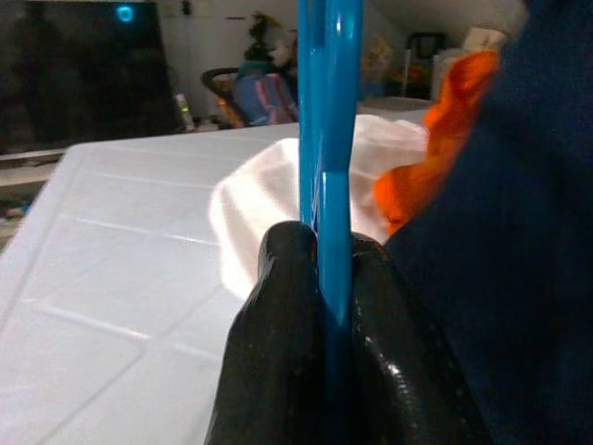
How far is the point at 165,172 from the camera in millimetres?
468

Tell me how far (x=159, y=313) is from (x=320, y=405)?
0.671 feet

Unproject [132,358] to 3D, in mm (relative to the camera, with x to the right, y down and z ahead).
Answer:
(-92, 75, 206)

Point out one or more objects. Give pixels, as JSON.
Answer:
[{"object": "blue hanger", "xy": [327, 138]}]

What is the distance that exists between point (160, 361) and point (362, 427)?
16.9 centimetres

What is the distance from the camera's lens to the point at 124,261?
29.1cm

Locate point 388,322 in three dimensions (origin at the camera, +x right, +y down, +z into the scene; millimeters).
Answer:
(14, 17, 62)

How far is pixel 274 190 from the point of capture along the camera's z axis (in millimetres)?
233

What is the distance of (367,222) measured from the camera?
221mm

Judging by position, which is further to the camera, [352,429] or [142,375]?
[142,375]

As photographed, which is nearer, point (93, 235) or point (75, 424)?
point (75, 424)

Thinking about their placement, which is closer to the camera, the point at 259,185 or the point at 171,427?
the point at 171,427

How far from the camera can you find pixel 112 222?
350 mm

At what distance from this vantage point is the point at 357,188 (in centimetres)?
24.2

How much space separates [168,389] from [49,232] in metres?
0.225

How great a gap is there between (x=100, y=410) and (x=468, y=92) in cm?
32.4

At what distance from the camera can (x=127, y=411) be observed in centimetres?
17.7

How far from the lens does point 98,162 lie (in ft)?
1.660
